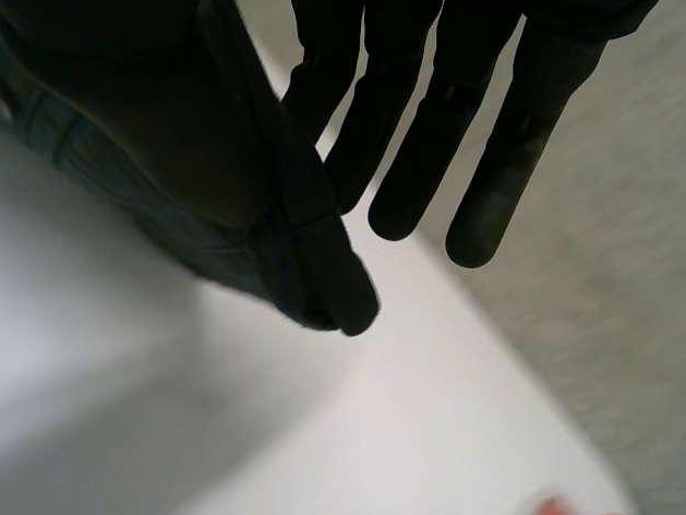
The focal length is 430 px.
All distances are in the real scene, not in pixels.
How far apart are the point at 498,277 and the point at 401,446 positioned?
0.377 metres

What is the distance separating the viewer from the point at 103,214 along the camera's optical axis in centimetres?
27.6

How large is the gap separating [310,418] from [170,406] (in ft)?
0.330

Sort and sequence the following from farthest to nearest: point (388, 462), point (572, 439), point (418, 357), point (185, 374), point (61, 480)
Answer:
1. point (572, 439)
2. point (418, 357)
3. point (388, 462)
4. point (185, 374)
5. point (61, 480)

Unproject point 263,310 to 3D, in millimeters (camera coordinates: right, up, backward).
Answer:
(-61, -40, -328)

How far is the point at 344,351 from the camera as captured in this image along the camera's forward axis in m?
0.365

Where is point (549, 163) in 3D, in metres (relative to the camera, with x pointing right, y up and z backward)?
(0.281, 0.129, -0.586)

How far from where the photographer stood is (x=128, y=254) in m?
0.271

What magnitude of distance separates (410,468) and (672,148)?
493 millimetres

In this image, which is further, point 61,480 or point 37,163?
point 37,163

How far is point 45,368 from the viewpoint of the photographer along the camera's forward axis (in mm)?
199

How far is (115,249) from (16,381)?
3.89 inches

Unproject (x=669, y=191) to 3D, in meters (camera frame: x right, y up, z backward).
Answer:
(0.403, 0.082, -0.530)

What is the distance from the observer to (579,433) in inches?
25.50

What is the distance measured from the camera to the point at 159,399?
22.6cm

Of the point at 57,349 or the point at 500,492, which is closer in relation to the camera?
the point at 57,349

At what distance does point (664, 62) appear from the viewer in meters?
0.509

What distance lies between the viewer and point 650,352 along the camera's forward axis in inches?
22.71

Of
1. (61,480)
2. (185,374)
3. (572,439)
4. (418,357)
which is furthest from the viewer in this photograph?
(572,439)

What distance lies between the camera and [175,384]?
23.7 centimetres

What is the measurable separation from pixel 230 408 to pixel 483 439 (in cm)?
29.9

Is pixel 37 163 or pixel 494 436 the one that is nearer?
pixel 37 163
